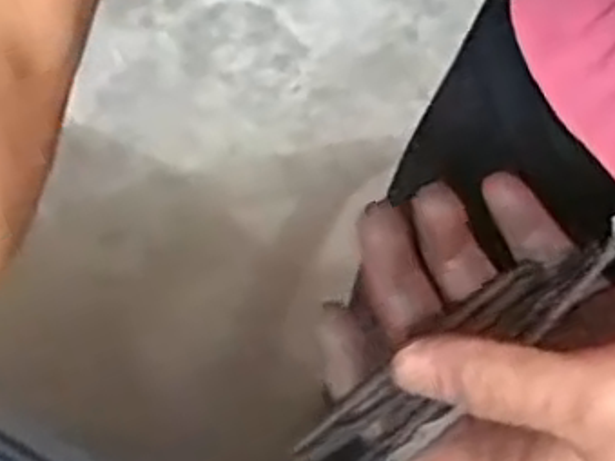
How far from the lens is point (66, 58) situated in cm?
25.7

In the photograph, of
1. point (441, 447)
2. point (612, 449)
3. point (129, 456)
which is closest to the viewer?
point (612, 449)

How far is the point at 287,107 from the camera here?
41.14 inches

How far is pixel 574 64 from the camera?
371 mm

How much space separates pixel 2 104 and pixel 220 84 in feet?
2.692

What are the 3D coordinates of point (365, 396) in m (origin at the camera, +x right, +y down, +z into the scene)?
(0.016, 0.045, 0.282)

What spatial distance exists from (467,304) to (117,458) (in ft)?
2.033

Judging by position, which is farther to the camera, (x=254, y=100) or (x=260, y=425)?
(x=254, y=100)

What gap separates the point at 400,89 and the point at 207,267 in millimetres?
263

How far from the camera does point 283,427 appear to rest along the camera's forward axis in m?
0.888

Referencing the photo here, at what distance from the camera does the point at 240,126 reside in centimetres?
103.6

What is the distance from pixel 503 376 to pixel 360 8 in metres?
0.852

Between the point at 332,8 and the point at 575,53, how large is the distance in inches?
28.47

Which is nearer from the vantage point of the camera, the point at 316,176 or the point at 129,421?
the point at 129,421

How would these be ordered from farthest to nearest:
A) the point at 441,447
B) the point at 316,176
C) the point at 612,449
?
the point at 316,176, the point at 441,447, the point at 612,449

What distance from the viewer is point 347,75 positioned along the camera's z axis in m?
1.054

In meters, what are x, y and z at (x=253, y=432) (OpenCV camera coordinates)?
(-0.046, 0.171, 0.881)

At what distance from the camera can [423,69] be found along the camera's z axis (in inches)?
40.90

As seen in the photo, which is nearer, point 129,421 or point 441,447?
point 441,447

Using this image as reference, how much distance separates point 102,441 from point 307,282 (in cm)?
22.9

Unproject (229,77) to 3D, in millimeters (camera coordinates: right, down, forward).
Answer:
(-78, -155, 1056)

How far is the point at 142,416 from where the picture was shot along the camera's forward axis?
885mm

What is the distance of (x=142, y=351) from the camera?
915 millimetres
